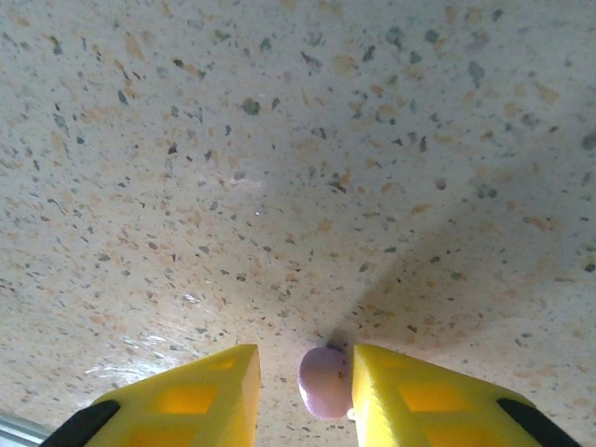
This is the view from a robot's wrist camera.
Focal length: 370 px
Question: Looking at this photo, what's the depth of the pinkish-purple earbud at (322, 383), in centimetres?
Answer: That's 9.8 cm.

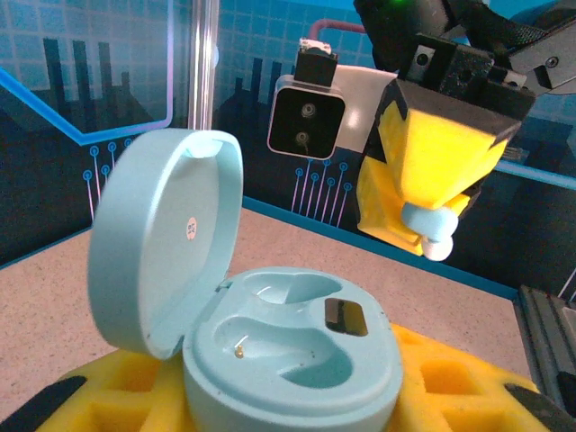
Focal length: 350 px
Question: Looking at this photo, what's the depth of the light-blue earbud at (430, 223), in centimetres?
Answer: That's 13.2 cm.

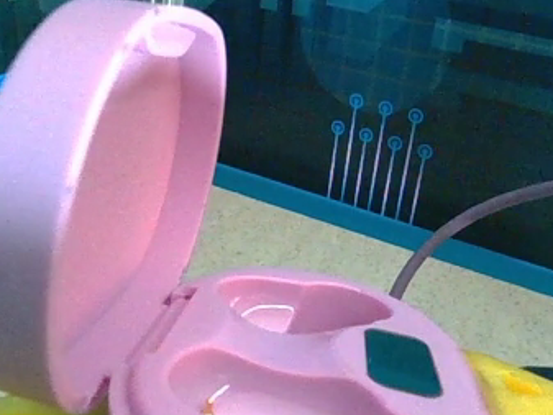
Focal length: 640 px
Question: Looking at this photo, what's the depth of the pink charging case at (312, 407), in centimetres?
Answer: That's 6.4 cm.

